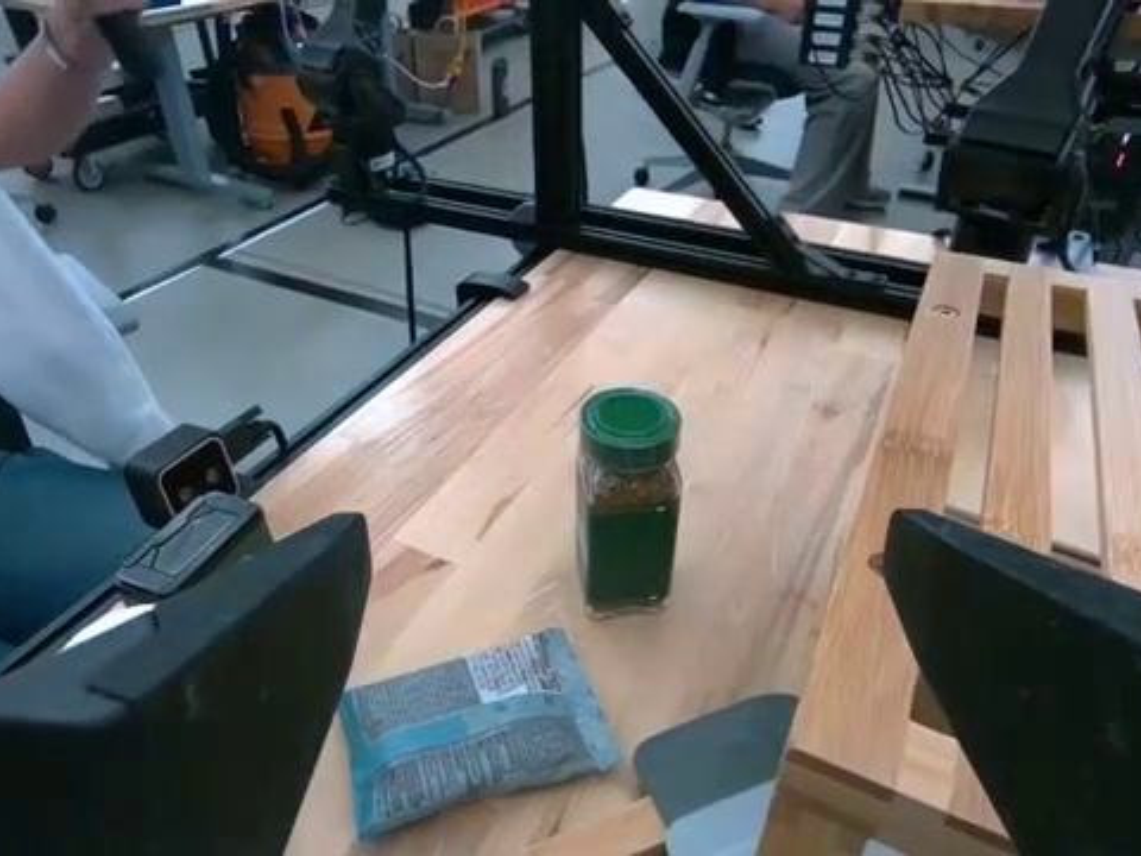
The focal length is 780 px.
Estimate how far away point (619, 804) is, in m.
0.305
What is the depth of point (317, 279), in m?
2.329
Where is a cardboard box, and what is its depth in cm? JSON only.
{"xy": [426, 48], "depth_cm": 337.8}
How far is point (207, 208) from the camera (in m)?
2.827
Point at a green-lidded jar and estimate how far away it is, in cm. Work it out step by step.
Position in the image: (633, 419)
Edges: (578, 502), (678, 502)
Size in the image = 678 - 578 = 100 px
Actual size ≈ 4.4 cm
Depth = focal length · actual size / size in the image = 780 · 4.4 / 100 = 34.3 cm
